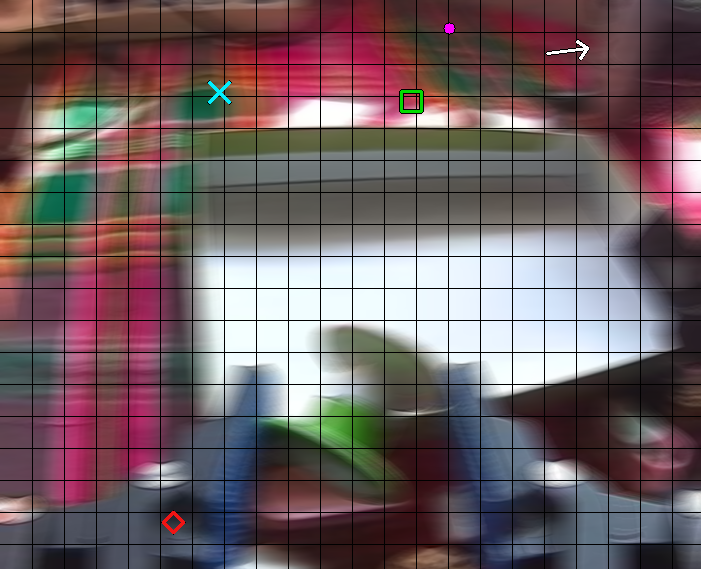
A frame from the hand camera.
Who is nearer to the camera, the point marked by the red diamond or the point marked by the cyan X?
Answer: That's the point marked by the red diamond.
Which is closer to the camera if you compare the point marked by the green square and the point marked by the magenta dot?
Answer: The point marked by the green square is closer to the camera.
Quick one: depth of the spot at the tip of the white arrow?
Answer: The depth is 48.6 cm.
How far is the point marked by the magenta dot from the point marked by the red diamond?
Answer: Approximately 48.0 cm.
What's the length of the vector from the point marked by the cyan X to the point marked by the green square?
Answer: roughly 13.1 cm
